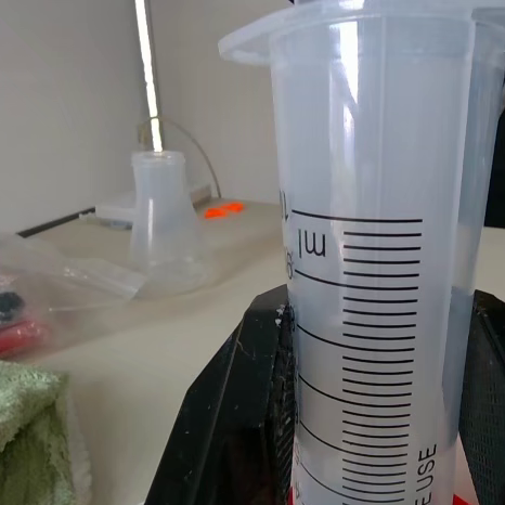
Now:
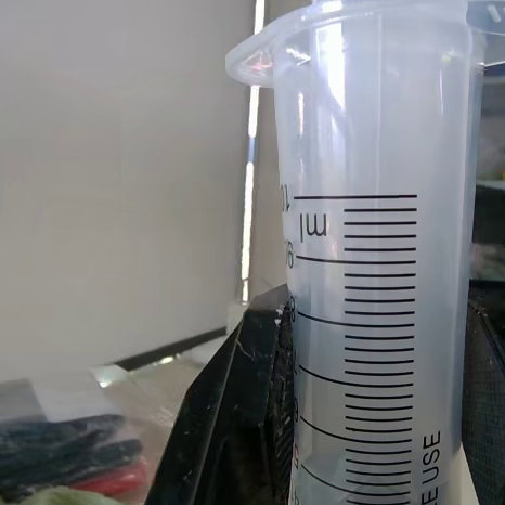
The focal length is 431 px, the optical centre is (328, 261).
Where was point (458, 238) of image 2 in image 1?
moved
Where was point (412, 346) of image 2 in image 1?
moved
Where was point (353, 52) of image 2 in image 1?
moved
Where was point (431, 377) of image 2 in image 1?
moved
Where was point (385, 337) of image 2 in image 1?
moved
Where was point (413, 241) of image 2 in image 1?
moved
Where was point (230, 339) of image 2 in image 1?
on the gripper
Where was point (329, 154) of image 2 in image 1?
moved
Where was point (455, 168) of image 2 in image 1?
moved
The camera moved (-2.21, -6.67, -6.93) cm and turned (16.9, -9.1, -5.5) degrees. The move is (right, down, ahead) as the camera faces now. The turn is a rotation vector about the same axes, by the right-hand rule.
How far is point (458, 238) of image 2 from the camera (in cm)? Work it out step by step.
Match in image 1: it moved, so can't triangulate
Estimated depth: about 7.4 cm
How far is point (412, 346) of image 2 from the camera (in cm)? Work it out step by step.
Match in image 1: it moved, so can't triangulate
Estimated depth: about 7.5 cm
